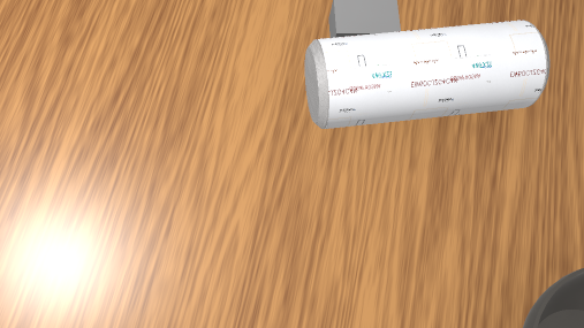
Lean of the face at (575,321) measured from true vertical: 90 degrees
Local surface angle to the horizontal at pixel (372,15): 0 degrees
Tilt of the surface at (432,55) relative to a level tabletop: 4 degrees
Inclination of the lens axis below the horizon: 71 degrees
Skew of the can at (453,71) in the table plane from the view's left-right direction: 8 degrees
